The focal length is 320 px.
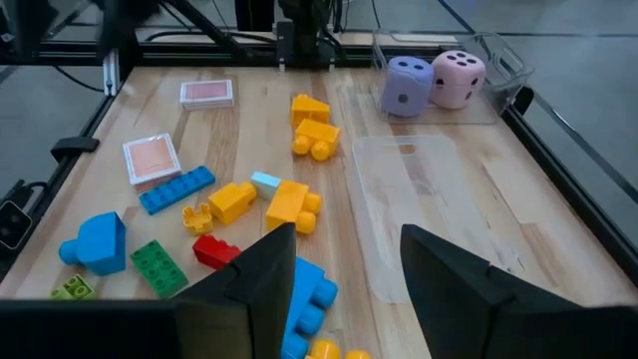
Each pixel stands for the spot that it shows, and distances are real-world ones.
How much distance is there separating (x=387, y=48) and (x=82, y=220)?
67.8 centimetres

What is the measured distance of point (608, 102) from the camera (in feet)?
7.96

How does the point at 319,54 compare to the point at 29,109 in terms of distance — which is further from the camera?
the point at 29,109

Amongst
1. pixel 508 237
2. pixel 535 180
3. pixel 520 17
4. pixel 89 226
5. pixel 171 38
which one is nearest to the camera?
pixel 89 226

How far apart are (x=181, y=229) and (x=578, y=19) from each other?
4.84m

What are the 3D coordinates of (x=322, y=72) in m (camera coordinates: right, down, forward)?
(0.008, -0.237, 0.704)

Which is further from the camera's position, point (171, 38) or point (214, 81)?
point (171, 38)

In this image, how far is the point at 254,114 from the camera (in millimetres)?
585

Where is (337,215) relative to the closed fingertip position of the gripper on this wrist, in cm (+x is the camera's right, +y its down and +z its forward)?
(1.5, 2.8, 32.9)

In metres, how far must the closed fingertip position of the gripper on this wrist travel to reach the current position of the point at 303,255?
0.29

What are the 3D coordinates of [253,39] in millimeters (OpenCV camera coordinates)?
(-155, -337, 768)

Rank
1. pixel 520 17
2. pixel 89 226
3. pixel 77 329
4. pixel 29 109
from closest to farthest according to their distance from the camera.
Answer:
pixel 77 329 → pixel 89 226 → pixel 29 109 → pixel 520 17

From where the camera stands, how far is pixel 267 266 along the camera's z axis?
0.07 m

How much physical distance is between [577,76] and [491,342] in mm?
3492

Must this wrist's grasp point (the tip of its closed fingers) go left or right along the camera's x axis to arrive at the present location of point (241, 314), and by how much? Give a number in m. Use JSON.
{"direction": "left", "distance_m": 0.024}

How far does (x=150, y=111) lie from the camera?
57.4 cm

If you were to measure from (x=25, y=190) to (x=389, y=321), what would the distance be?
46.1 cm

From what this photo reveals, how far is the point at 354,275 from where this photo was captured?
1.242ft

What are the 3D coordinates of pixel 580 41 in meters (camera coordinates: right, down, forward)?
(2.599, -1.390, 3.195)

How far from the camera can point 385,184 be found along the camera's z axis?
48.2cm

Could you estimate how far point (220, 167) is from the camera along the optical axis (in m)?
0.49

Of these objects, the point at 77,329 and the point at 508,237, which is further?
the point at 508,237

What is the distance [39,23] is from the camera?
0.32 meters

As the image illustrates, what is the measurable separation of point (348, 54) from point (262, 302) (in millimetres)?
744

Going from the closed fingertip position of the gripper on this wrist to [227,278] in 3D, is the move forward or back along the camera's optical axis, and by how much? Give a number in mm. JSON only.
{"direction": "back", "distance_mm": 42}

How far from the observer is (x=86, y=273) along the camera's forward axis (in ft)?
1.18

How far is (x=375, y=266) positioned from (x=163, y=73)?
576 millimetres
